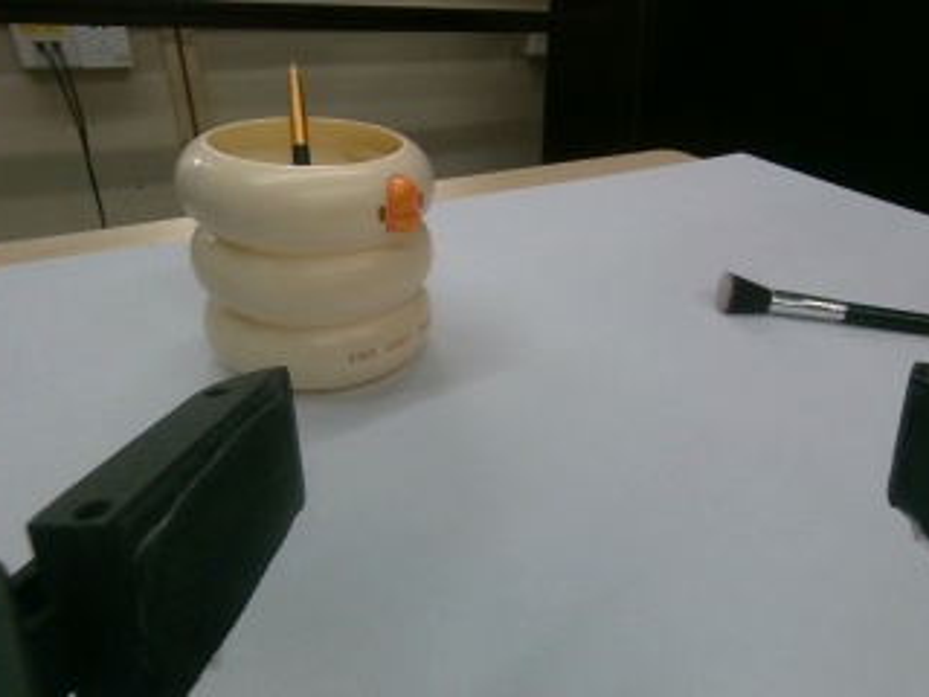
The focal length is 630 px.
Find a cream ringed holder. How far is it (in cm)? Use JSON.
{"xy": [314, 245], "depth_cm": 23.9}
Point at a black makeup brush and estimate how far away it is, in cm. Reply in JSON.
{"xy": [840, 306], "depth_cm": 37.9}
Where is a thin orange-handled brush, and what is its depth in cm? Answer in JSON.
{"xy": [300, 114], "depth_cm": 28.7}
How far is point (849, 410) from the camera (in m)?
0.306
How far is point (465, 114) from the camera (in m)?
1.781
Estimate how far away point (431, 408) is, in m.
0.279
